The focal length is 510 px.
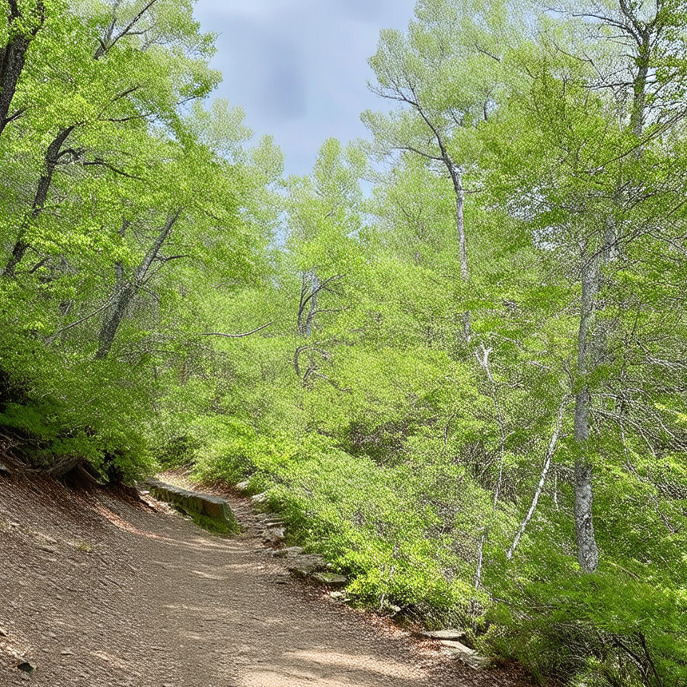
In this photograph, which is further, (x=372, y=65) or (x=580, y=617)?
(x=372, y=65)

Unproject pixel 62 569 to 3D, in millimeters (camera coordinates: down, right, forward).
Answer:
(2108, -2624, 4746)

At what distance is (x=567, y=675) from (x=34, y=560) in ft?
16.5

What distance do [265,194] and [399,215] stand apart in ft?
19.2

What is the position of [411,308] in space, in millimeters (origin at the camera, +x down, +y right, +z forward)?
(-1020, 2000, 14911)

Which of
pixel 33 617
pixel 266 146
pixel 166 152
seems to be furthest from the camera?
pixel 266 146

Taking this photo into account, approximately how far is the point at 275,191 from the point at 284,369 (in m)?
10.1

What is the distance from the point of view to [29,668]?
290 centimetres

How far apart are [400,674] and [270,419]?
843cm

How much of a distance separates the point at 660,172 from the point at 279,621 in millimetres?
6677

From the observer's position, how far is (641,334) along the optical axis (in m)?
6.51

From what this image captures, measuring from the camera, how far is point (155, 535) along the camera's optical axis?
8068 mm

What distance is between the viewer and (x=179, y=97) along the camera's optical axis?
11.2 m

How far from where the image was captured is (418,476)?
760 cm

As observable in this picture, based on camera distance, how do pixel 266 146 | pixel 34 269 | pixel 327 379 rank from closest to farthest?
pixel 34 269, pixel 327 379, pixel 266 146

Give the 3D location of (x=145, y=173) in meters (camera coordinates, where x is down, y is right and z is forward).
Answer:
(-2.99, -3.48, 8.99)

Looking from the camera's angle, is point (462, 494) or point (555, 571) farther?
point (462, 494)

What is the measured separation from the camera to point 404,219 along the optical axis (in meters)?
20.0

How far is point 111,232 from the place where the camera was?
26.5 ft

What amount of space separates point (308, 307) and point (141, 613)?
18.1 meters

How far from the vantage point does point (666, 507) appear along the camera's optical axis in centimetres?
533

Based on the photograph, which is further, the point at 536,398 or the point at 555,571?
the point at 536,398

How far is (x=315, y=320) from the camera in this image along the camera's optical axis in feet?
73.1
